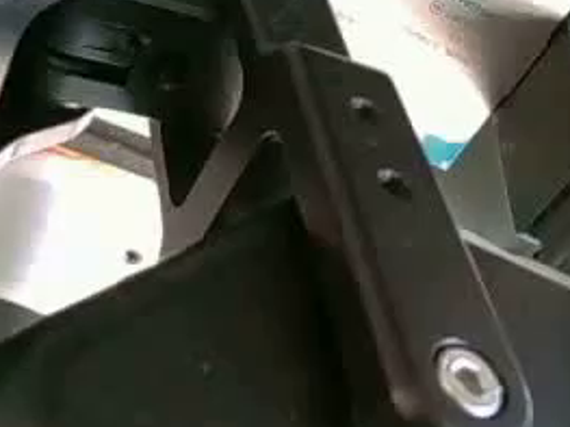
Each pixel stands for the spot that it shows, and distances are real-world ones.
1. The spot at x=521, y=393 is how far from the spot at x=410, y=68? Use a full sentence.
As the crow flies, the spot at x=410, y=68 to the spot at x=521, y=393 is 90mm.
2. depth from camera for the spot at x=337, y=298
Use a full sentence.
Measured from the camera, the spot at x=337, y=298 is 68mm away.
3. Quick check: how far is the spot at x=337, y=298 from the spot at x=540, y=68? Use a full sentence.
Measured in 3D, the distance from the spot at x=337, y=298 to the spot at x=540, y=68 is 88mm.
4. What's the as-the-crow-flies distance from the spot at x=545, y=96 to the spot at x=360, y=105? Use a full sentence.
The vector from the spot at x=545, y=96 to the spot at x=360, y=105 has a length of 65mm.
